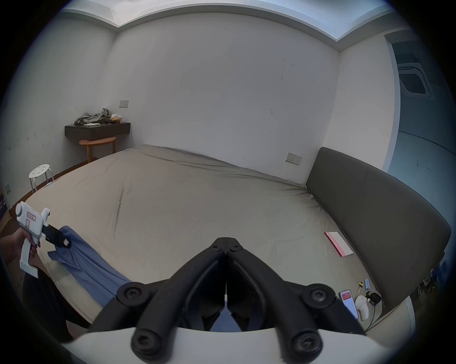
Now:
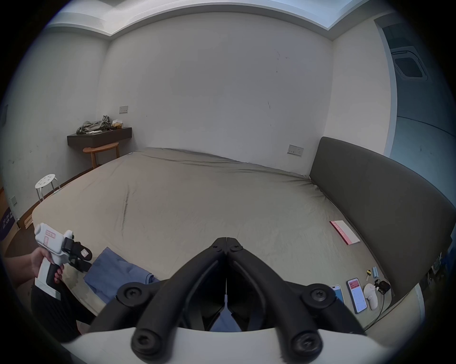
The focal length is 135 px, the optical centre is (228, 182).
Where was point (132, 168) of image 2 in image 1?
[128, 165]
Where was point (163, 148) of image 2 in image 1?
[160, 147]
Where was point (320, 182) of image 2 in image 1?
[316, 192]
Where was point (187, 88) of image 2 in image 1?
[190, 87]
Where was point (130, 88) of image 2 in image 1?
[133, 82]
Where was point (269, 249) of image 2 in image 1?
[265, 259]
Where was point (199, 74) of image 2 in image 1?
[204, 74]
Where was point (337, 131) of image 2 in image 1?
[337, 142]
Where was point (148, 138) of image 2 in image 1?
[146, 135]
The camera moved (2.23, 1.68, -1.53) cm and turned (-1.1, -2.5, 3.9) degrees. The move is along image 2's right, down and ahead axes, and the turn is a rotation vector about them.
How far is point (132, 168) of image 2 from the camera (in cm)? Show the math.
In image 1: (128, 165)
Lens distortion: too large to triangulate
Depth ≈ 88.2 cm
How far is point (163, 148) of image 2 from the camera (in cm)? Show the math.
In image 1: (160, 147)
Lens distortion: too large to triangulate
Depth ≈ 141.6 cm
